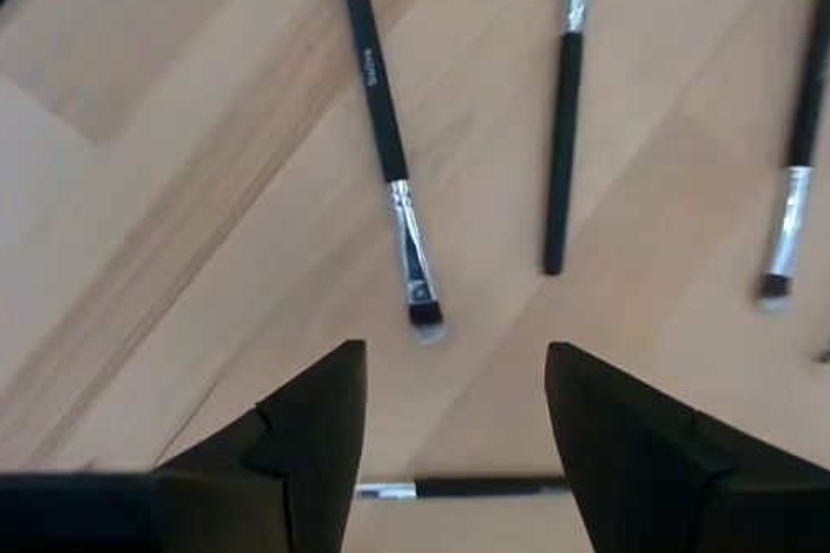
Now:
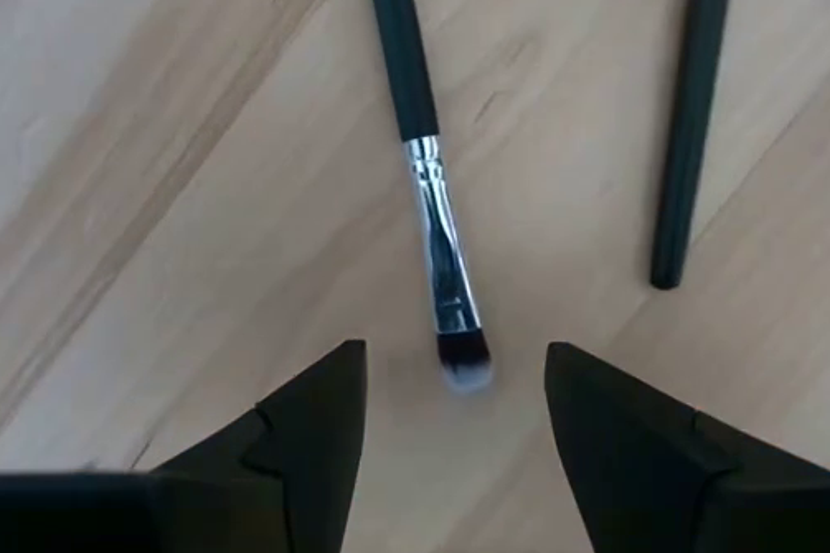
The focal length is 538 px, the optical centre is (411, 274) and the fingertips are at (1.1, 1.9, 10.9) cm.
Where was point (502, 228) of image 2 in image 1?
[446, 239]
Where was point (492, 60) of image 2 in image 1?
[438, 135]
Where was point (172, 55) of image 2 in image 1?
[244, 129]
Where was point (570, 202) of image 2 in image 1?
[490, 221]
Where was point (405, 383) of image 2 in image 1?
[385, 341]
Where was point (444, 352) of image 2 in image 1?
[413, 318]
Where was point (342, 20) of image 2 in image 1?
[347, 109]
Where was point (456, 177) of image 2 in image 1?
[419, 206]
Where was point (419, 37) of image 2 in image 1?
[394, 114]
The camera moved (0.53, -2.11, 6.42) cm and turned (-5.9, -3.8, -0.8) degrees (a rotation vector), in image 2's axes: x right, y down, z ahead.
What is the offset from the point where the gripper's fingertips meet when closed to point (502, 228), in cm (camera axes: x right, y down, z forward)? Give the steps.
In image 1: (446, 239)
Lens distortion: small
Corrected for the turn = (446, 239) rotated by (5.9, 3.8, 0.8) degrees = (484, 183)
Disparity in y = 183 - 228 = -45 px
Pixels from centre = 183 - 274 = -91 px
Depth = (focal length * move down - pixels from centre * move ahead) / disparity = (538 * (-2.11) - (-91) * 6.42) / (-45) = (-1135.18 - (-584.22)) / (-45) = -550.96 / (-45) = 12.2 cm
Right of the camera = (x - centre x) * depth / focal length = (502 - 411) * 12.2 / 538 = 2.1 cm
Down from the camera = (y - centre y) * depth / focal length = (228 - 274) * 12.2 / 538 = -1.0 cm
From the fingertips = (right, down, depth) - fingertips = (2.1, -1.0, 12.2) - (1.1, 1.9, 10.9) = (1.0, -2.9, 1.3) cm
Would closing now pinch that exact spot? no
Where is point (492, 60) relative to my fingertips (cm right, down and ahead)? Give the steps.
In image 1: (438, 135)
Lens distortion: small, but the shift is too small to rely on once the turn is undone
Estimated depth ≈ 11.1 cm
Right of the camera = (x - centre x) * depth / focal length = (492 - 411) * 11.1 / 538 = 1.7 cm
Down from the camera = (y - centre y) * depth / focal length = (60 - 274) * 11.1 / 538 = -4.4 cm
From the fingertips = (right, down, depth) - fingertips = (1.7, -4.4, 11.1) - (1.1, 1.9, 10.9) = (0.6, -6.3, 0.2) cm
Would closing now pinch that exact spot? no
